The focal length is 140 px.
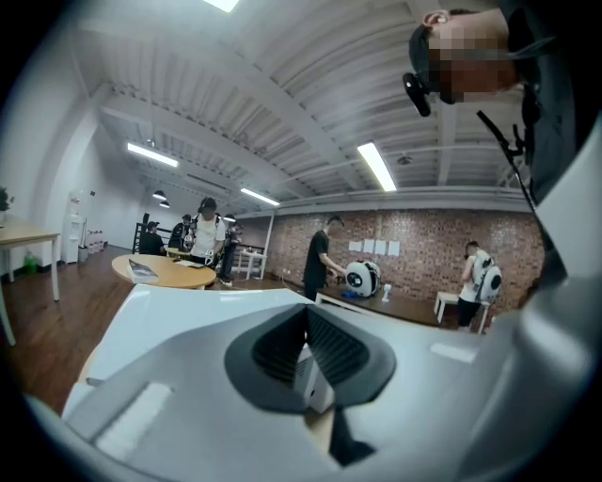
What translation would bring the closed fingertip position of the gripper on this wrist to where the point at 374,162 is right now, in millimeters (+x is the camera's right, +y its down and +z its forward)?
(825, -901, 1333)

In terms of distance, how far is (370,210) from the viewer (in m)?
2.95

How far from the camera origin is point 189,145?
223.1 cm

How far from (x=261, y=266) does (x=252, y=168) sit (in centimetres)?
272.9

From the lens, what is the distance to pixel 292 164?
2768mm

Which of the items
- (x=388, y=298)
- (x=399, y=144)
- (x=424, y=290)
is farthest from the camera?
(x=424, y=290)

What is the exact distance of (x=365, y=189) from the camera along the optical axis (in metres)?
3.01

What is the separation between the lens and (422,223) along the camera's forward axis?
221.1 centimetres

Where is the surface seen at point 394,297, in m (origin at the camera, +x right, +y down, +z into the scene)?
(1.012, 0.691, 1.341)

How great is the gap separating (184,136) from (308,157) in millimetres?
2173

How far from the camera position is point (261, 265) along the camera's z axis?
4.08 m

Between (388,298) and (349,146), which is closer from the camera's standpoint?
(388,298)

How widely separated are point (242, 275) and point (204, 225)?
273.1 centimetres

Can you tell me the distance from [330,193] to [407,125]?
8.718 feet

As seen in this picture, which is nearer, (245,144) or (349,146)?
(349,146)

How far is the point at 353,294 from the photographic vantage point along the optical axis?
1306 millimetres

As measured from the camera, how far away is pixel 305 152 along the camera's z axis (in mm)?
2315

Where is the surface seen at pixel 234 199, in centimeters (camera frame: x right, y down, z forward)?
(-222.0, -118.8, 430.9)

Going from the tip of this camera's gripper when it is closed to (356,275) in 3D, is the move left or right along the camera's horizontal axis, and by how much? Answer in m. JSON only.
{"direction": "right", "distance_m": 0.501}

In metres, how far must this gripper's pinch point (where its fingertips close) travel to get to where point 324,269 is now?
1.58

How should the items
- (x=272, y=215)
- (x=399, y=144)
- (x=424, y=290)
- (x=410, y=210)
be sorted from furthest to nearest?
1. (x=272, y=215)
2. (x=410, y=210)
3. (x=424, y=290)
4. (x=399, y=144)

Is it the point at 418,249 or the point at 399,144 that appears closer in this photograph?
the point at 399,144

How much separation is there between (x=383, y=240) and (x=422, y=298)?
1.32 meters

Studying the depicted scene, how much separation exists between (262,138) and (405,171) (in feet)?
8.56

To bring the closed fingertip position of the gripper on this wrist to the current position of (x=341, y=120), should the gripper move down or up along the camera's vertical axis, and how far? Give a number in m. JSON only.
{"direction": "up", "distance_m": 1.544}

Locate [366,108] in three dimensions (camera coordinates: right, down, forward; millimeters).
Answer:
(739, -1478, 1247)

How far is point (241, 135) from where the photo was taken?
6.563ft
